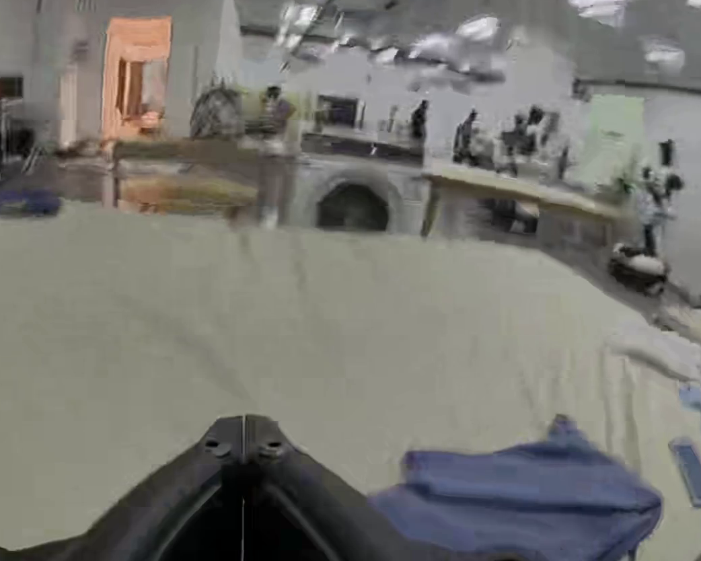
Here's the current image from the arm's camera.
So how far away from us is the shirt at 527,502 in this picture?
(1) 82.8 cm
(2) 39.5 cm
2
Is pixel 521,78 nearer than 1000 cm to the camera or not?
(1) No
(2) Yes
2
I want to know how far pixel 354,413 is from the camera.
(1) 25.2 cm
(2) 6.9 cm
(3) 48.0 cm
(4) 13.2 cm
3
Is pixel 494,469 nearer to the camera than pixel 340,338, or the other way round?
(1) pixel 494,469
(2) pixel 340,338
1
